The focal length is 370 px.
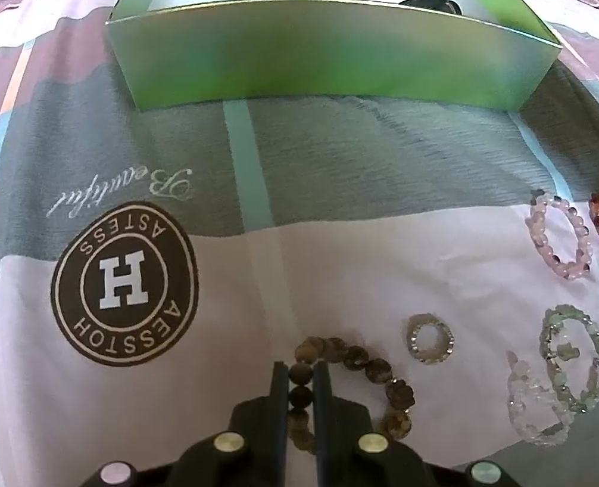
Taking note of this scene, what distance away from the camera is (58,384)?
0.137m

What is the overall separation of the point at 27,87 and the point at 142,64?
0.153 meters

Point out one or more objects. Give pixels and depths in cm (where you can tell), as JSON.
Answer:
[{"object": "green box", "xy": [327, 55], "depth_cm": 18.9}, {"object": "pink bracelet", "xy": [559, 233]}, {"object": "bedspread", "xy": [359, 186], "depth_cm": 19.3}, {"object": "brown bracelet", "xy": [359, 360]}]

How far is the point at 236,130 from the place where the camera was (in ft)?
0.670

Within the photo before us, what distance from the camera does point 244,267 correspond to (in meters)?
0.170

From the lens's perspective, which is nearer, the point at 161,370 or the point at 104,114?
the point at 161,370

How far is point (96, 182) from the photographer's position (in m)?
0.185

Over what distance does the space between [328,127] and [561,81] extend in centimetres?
26.1

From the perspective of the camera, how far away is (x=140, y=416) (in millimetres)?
138

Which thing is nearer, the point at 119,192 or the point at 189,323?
the point at 189,323

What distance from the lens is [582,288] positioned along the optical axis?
0.583 feet

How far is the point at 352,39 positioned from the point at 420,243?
0.117m

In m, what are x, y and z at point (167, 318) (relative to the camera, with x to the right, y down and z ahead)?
(-0.061, 0.034, 0.158)

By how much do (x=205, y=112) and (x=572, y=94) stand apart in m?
0.330

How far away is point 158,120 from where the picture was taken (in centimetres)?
20.6

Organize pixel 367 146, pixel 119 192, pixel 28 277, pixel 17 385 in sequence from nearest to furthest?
pixel 17 385
pixel 28 277
pixel 119 192
pixel 367 146

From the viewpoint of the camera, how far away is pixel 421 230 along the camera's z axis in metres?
0.185

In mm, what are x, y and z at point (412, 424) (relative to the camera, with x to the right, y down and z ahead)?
(51, 80, 144)
